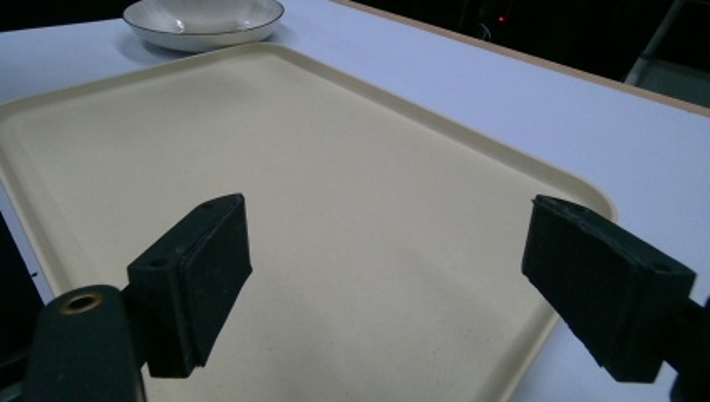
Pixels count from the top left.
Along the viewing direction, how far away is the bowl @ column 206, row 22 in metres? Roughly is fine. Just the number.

0.46

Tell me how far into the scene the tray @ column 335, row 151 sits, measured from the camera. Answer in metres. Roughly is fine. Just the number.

0.29

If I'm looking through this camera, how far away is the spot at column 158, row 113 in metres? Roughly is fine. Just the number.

0.31

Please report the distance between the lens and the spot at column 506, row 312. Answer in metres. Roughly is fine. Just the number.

0.19

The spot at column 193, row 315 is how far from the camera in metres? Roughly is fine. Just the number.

0.07

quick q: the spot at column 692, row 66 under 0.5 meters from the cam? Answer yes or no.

no

